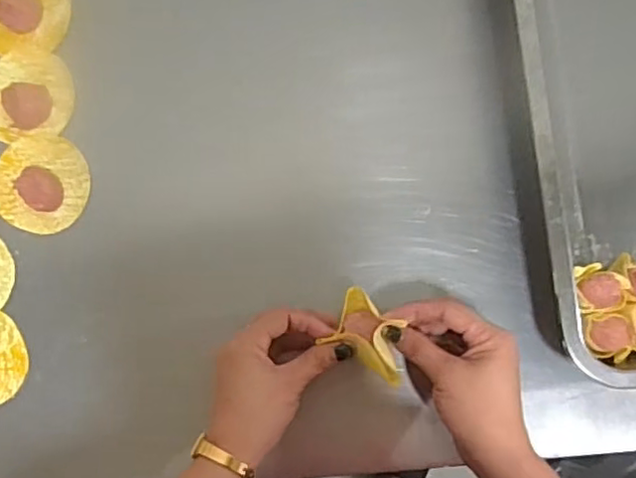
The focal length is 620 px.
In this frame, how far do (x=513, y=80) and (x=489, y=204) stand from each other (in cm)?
9.6

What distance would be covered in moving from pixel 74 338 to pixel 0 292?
73 millimetres

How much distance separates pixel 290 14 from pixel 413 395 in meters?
0.368

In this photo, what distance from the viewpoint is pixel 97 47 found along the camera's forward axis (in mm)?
542

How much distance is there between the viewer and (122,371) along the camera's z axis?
19.63 inches

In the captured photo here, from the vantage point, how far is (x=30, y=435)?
1.526 feet

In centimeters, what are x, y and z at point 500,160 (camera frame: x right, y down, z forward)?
(14.2, -5.8, 53.3)

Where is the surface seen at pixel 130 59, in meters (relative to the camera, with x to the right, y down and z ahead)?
(-0.169, -0.156, 0.554)

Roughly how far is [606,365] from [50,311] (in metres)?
0.424

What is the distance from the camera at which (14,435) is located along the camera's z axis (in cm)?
46.3

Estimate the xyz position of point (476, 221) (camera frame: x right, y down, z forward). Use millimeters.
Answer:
(127, -10, 537)

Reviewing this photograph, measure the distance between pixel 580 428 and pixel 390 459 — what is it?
0.480 ft

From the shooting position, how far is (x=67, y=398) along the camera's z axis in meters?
0.481

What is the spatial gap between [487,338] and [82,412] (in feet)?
1.061

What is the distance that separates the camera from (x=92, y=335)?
19.61 inches

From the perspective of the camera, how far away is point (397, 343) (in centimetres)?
43.8

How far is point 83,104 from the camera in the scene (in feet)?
1.732

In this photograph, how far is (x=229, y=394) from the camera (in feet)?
1.334
